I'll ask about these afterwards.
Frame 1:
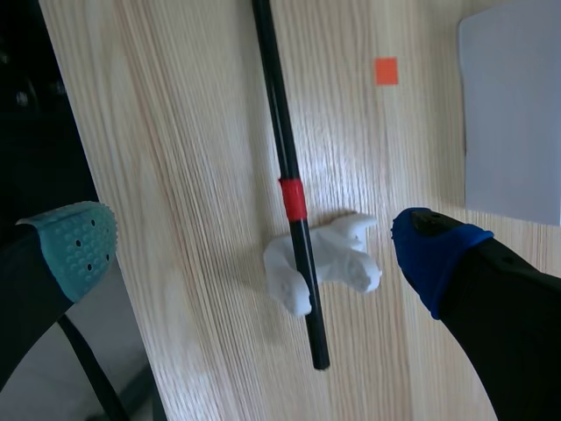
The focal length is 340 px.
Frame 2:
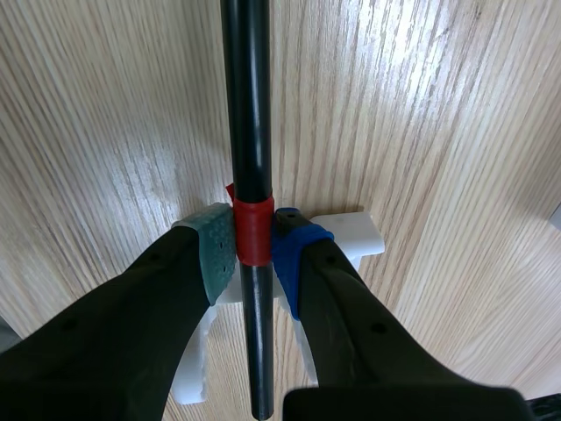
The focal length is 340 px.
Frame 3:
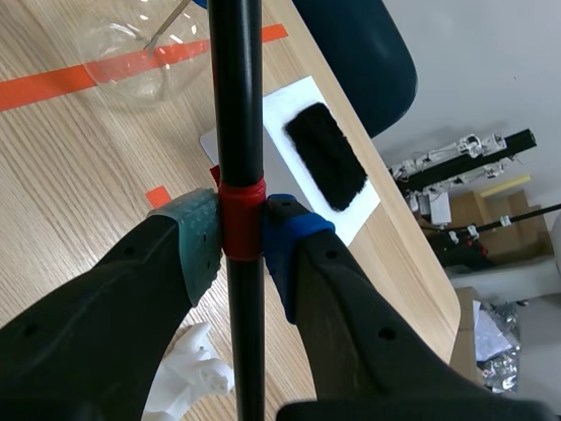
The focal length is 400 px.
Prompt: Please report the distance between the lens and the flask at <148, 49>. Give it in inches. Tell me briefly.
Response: Approximately 14.0 in.

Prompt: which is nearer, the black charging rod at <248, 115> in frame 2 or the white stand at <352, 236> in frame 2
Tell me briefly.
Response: The black charging rod, I think.

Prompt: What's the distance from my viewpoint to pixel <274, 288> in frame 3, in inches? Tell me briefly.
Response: Roughly 15.4 in from the viewpoint.

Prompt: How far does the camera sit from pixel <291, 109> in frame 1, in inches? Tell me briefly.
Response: Somewhere near 9.0 in.

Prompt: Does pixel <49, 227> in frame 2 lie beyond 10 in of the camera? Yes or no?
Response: no

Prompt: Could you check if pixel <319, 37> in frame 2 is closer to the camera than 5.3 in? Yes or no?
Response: yes

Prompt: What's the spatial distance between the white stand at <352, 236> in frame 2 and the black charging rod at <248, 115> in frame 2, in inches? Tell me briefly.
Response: Roughly 2.7 in in a straight line.

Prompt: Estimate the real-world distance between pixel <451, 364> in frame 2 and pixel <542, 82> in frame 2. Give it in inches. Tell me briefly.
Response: Somewhere around 9.8 in.

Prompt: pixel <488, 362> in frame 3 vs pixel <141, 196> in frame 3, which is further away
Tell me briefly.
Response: I'd go with pixel <488, 362> in frame 3.

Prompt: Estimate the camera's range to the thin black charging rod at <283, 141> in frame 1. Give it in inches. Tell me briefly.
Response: Roughly 8.1 in from the viewpoint.

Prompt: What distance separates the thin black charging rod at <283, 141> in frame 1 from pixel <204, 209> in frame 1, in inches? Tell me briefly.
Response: The distance is about 2.6 in.

